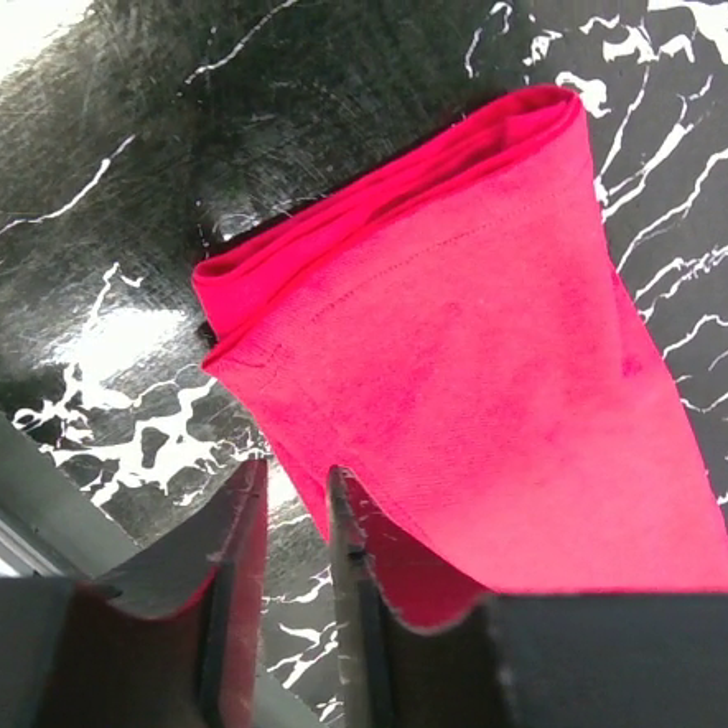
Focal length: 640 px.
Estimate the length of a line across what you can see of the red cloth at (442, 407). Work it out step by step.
True size: about 15.3 cm
Edges: (284, 464), (647, 335)
Apparent size = sqrt((647 - 284)^2 + (464 - 335)^2) = 385 px
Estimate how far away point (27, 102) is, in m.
0.181
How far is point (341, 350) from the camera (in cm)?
21.9
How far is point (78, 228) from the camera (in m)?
0.199
